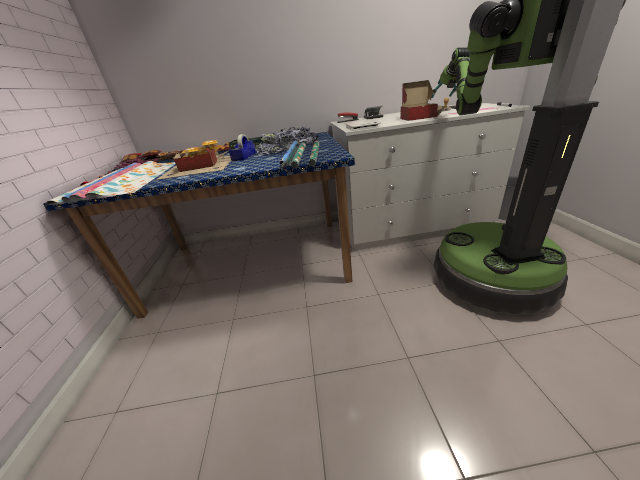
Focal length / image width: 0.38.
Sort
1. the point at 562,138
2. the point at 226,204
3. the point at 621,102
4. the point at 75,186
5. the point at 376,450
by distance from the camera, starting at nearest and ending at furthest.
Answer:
the point at 376,450
the point at 562,138
the point at 75,186
the point at 621,102
the point at 226,204

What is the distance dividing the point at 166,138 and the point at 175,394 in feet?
5.28

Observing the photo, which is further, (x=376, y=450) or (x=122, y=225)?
(x=122, y=225)

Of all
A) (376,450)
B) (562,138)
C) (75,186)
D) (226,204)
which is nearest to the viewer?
(376,450)

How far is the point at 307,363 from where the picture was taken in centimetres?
114.2

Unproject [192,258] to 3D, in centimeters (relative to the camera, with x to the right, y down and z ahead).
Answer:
(-98.9, 14.3, 203.2)

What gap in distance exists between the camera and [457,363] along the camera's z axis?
106.4 centimetres

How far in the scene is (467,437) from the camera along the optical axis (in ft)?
2.78

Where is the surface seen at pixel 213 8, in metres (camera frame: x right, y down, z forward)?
(-0.621, -1.349, 1.527)

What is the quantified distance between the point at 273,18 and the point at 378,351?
6.406 ft

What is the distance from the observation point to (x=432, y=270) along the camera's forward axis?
1579 mm

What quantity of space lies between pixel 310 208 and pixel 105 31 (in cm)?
165.1

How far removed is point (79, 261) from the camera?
1.24m

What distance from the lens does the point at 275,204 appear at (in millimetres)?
2160

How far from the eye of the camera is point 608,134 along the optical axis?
1476 millimetres

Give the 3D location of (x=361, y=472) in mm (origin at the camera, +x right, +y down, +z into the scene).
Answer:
(127, 712, 802)

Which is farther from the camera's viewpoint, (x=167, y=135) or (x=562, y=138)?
(x=167, y=135)

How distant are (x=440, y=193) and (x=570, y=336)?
95.8 cm

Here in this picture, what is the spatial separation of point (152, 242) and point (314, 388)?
1524 millimetres

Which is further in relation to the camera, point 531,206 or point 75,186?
point 75,186

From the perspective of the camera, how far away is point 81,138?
1371 mm

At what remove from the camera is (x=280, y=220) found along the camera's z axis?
222.4cm

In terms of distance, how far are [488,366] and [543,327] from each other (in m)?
0.36
